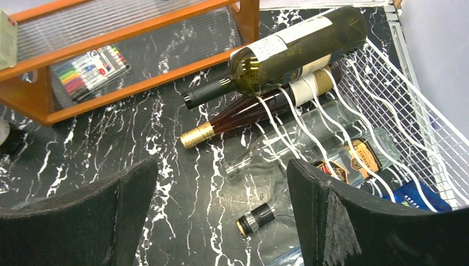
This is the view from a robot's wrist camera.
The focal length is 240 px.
**Question:** Sweeping a vertical line from the image's left edge toward its right, would it reach the gold foil cap seen at column 194, row 137 before the dark wine bottle seen at column 314, row 41?
[A] yes
[B] no
**Answer:** [A] yes

**Question:** Is it accurate to tell a viewer of this photo that the dark wine bottle seen at column 314, row 41 sits on the right side of the gold foil cap seen at column 194, row 137?
[A] no
[B] yes
**Answer:** [B] yes

**Question:** If the camera pans left, will the rack seen at column 147, row 15 drift toward the middle of the frame?
[A] no
[B] yes
**Answer:** [B] yes

**Question:** Reading the photo as a north-up map, which of the dark wine bottle seen at column 314, row 41 or the gold foil cap seen at column 194, row 137 would you reach first when walking in from its northern edge?
[A] the gold foil cap
[B] the dark wine bottle
**Answer:** [B] the dark wine bottle

